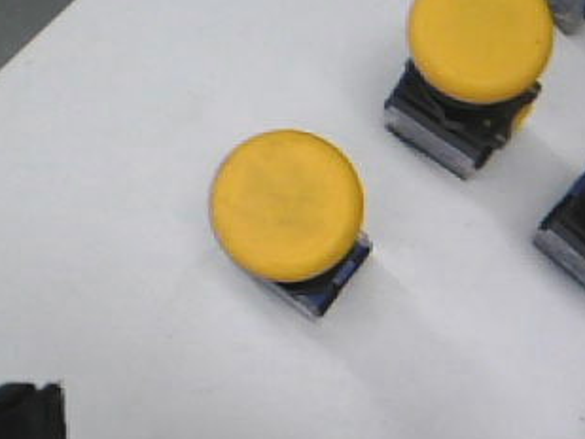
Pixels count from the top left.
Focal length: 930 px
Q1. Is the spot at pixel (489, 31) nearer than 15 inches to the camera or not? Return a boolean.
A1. true

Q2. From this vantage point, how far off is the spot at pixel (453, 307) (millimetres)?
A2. 295 millimetres

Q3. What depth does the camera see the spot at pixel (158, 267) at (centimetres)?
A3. 30.3 centimetres

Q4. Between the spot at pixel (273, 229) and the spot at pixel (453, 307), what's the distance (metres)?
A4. 0.091 metres

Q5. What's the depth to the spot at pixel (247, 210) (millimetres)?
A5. 229 millimetres

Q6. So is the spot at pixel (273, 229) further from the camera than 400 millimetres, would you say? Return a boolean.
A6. false

